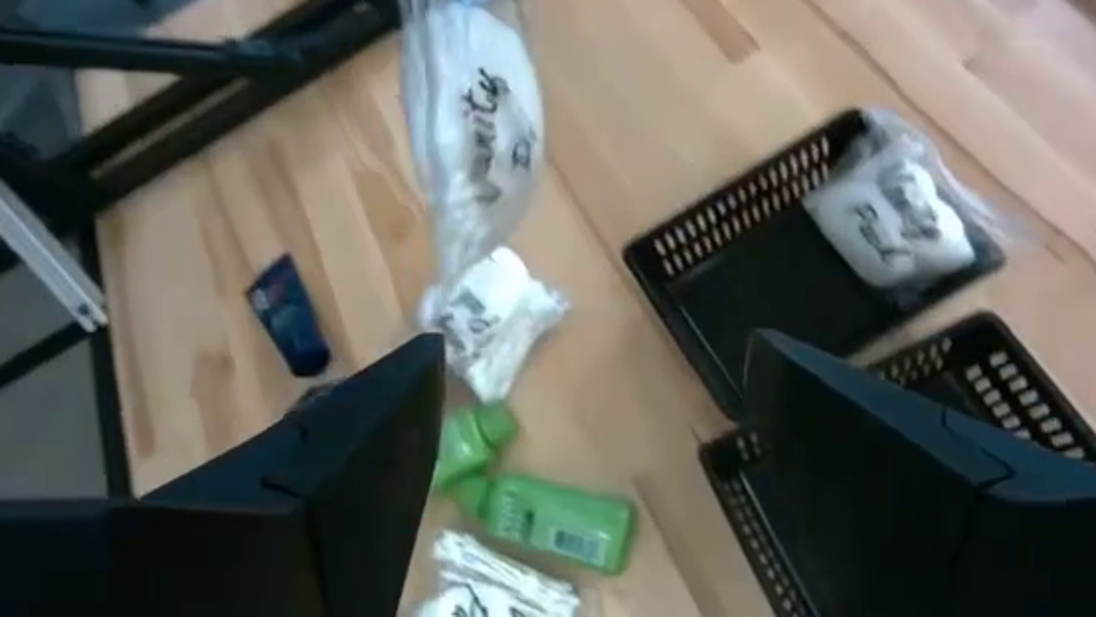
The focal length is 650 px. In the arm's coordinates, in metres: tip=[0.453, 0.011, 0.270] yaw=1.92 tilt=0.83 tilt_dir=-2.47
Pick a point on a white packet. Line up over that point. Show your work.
White packet: at (469, 84)
Spot straight below the gripper: (728, 481)
Error right in the image: about -0.043 m
Error up in the image: about 0.088 m
Image right, in the arm's axes = (cos(yaw), sin(yaw)) = (cos(1.92), sin(1.92)) = (-0.342, 0.940)
Image up, in the arm's axes = (-sin(yaw), cos(yaw)) = (-0.940, -0.342)
Move = error right * image right + error up * image up = -0.043 * (-0.342, 0.940) + 0.088 * (-0.940, -0.342) = (-0.068, -0.071) m
Goal = tip + move = (0.453, 0.011) + (-0.068, -0.071) = (0.385, -0.060) m
Length of the move = sqrt((-0.068)^2 + (-0.071)^2) = 0.098 m
Lined up before moving (within 0.02 m)? 0.098 >= 0.02, so no
